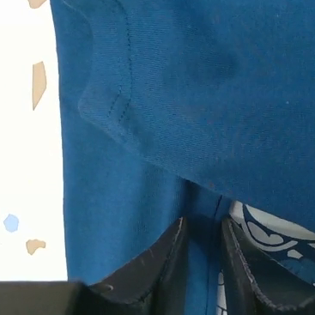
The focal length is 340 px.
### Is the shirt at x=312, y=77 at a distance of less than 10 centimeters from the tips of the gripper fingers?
yes

